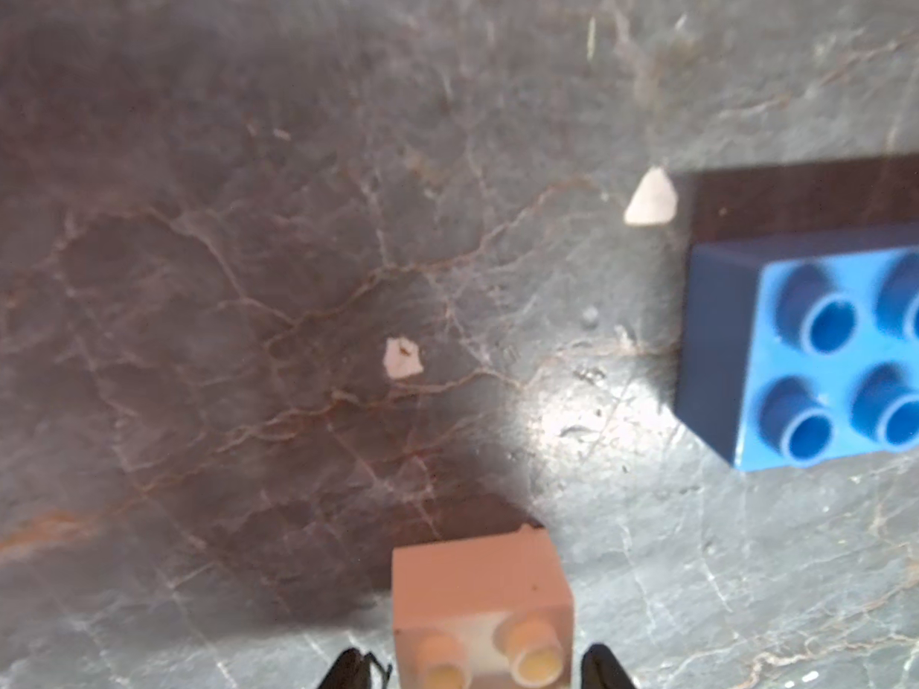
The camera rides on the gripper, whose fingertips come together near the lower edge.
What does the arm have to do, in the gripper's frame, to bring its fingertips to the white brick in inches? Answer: right 0.0in; up 0.6in; back 0.1in
